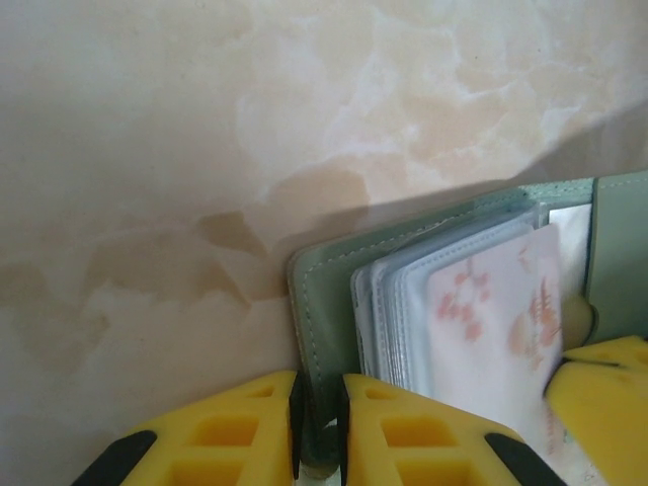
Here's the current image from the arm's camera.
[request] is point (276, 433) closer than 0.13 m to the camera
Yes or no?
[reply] Yes
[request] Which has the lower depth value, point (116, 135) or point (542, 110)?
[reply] Point (116, 135)
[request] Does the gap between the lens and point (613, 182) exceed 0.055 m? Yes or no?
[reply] Yes
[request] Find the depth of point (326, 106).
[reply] Around 0.085 m
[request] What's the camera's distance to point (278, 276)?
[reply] Around 0.087 m
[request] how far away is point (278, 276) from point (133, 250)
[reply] Around 0.030 m
